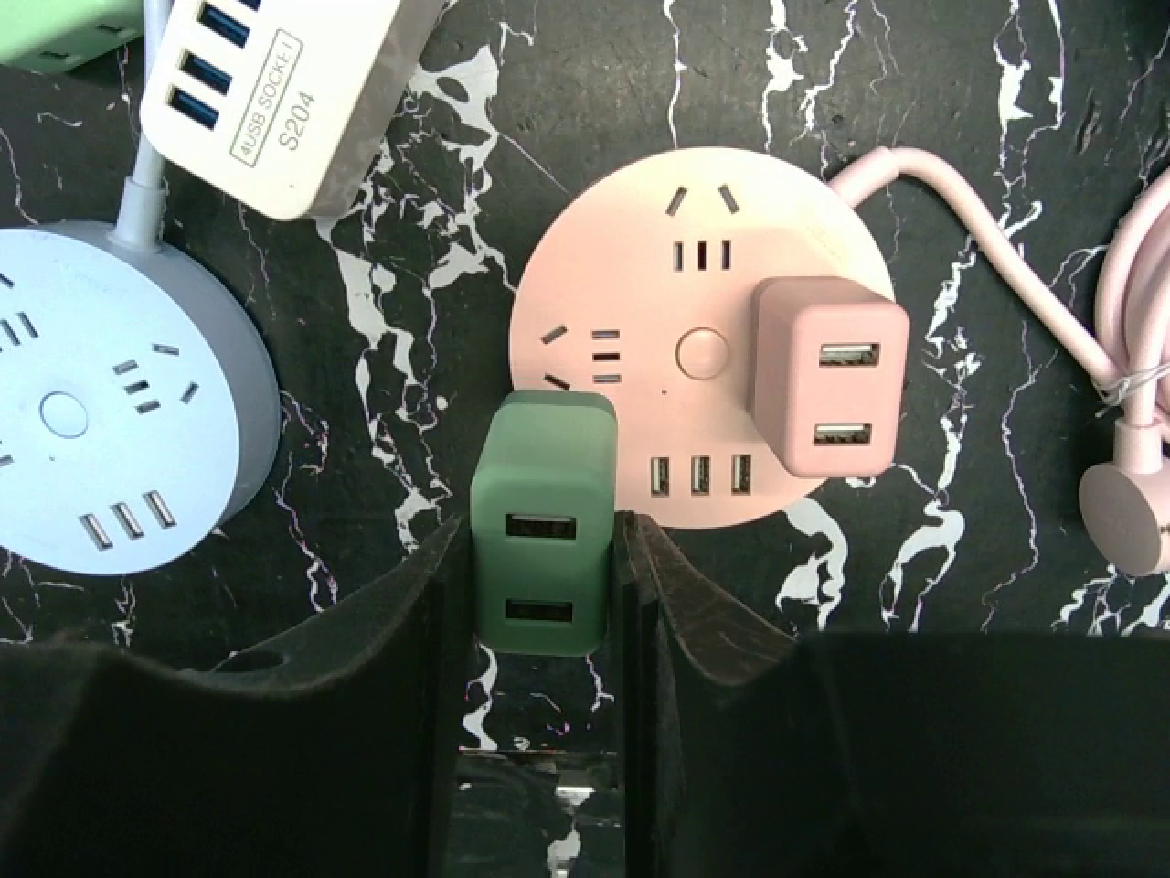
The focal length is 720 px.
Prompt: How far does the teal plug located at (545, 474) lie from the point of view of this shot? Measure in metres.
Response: 0.126 metres.

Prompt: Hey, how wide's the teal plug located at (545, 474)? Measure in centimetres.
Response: 2.6 centimetres.

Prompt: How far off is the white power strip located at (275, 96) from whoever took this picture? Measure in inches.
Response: 7.1 inches.

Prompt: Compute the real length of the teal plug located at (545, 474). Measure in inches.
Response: 2.2 inches.

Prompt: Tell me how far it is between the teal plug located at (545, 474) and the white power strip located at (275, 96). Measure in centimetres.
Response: 12.9 centimetres.

